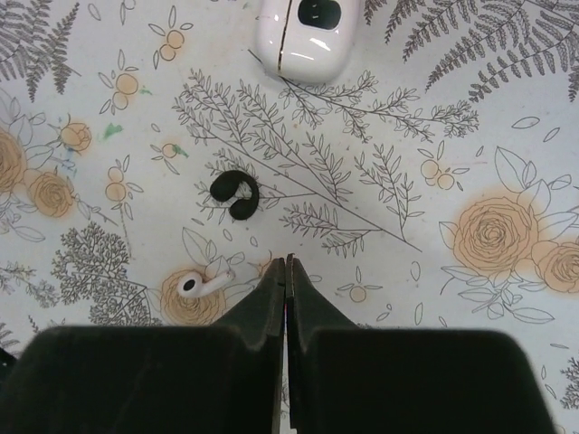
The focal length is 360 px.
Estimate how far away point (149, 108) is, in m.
0.195
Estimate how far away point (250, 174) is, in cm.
19.4
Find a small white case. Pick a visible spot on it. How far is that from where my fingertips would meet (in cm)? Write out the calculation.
Where the fingertips would meet: at (286, 266), depth ≈ 14.9 cm
Small white case: at (298, 51), depth ≈ 15.9 cm
Forward = object depth - fingertip depth = 15.9 - 14.9 = 1.0 cm
Right of the fingertips ≈ 0.6 cm
Down from the fingertips ≈ -9.5 cm
Distance = √(forward² + right² + down²) = √(1.0² + 0.6² + (-9.5)²) = 9.6 cm
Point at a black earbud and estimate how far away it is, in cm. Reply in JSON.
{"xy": [223, 187], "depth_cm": 19.2}
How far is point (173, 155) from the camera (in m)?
0.198
